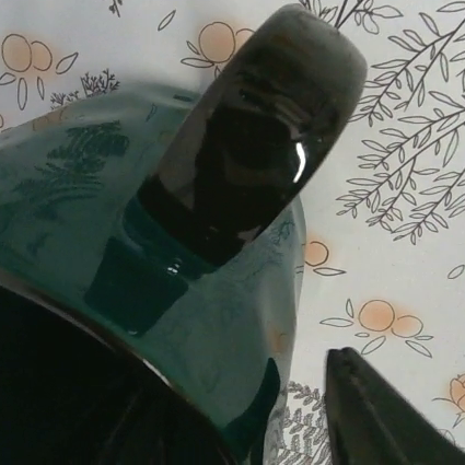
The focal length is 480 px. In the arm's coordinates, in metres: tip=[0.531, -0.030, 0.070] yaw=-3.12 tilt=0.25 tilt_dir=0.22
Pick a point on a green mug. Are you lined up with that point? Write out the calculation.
Green mug: at (117, 229)
Spot straight below the gripper: (288, 249)
Gap right in the picture ≈ -0.015 m
Gap up in the picture ≈ 0.041 m
Picture right, in the arm's axes = (cos(yaw), sin(yaw)) = (cos(-3.12), sin(-3.12)) = (-1.000, -0.022)
Picture up, in the arm's axes = (-sin(yaw), cos(yaw)) = (0.022, -1.000)
Move = gap right × picture right + gap up × picture up = -0.015 × (-1.000, -0.022) + 0.041 × (0.022, -1.000) = (0.016, -0.041) m
Target = tip + move = (0.531, -0.030) + (0.016, -0.041) = (0.547, -0.071) m
Length of the move = √(0.016² + (-0.041)²) = 0.044 m
Lined up (within 0.02 m)? 0.044 ≥ 0.02, so no
